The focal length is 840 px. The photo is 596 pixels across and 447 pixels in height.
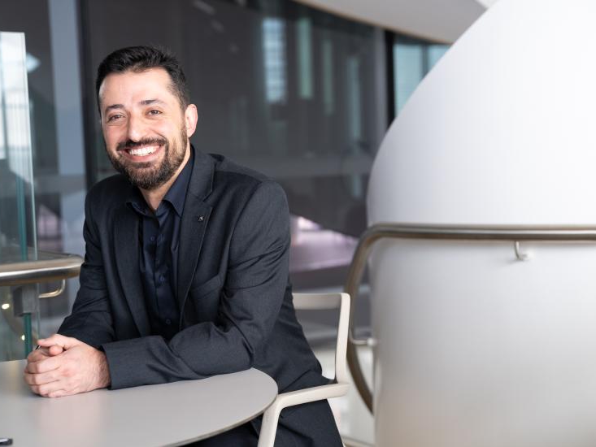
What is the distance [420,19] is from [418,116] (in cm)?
320

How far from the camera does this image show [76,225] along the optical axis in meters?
5.46

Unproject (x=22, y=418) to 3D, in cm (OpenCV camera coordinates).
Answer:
(-48, 34, 148)

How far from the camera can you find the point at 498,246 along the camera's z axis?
3.08m

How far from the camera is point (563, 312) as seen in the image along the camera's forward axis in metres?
3.01

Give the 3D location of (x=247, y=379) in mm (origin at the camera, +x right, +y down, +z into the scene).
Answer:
(-102, 316, 1711)

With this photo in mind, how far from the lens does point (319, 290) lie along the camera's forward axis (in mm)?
6637

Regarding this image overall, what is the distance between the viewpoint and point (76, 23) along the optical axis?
532cm

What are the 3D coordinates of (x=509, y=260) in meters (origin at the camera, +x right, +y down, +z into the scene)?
(0.77, 0.13, 3.06)

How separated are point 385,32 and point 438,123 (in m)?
3.84

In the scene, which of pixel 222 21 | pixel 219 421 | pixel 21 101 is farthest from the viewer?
pixel 222 21

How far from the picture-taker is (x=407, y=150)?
10.9 ft

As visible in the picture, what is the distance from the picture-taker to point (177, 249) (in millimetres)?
2010

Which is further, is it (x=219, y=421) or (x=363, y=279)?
(x=363, y=279)

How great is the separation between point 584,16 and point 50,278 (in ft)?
6.62

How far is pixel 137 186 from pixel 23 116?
964 millimetres

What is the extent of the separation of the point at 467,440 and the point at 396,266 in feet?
2.44

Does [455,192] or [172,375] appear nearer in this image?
[172,375]

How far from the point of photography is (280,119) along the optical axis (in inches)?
251

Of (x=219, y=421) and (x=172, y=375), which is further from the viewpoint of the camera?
(x=172, y=375)

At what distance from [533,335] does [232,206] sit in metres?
1.54

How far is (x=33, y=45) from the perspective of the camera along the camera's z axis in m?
5.20

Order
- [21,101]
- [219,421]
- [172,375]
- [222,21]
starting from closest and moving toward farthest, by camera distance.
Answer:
[219,421] → [172,375] → [21,101] → [222,21]
